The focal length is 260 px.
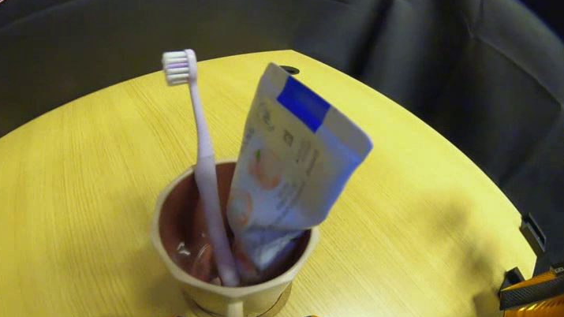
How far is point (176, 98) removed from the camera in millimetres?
356

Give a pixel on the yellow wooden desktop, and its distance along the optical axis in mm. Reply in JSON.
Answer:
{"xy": [42, 236], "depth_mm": 155}

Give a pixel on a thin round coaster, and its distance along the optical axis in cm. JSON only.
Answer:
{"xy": [273, 310], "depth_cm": 15.8}

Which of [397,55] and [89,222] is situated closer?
[89,222]

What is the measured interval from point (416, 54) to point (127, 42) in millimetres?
709

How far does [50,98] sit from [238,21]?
1.287 feet

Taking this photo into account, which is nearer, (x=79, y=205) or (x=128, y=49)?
(x=79, y=205)

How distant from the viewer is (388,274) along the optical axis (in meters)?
0.20

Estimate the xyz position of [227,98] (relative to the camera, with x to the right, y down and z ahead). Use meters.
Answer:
(-0.078, -0.104, 0.367)

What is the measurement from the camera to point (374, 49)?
69.9 cm

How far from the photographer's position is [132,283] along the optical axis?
15.0 cm

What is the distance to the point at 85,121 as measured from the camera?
0.30m

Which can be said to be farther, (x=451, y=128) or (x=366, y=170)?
(x=451, y=128)

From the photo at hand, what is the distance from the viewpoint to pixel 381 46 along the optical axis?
677 mm

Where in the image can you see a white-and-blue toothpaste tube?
(287, 174)

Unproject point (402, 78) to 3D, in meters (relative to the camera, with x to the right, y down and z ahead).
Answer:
(0.377, -0.302, 0.696)

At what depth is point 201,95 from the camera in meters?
0.37

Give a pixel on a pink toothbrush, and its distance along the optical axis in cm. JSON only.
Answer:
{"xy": [205, 166], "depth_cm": 12.4}

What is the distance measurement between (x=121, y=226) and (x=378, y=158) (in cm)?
31.2

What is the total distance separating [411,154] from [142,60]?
489 mm

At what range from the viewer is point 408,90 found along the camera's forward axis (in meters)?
0.71
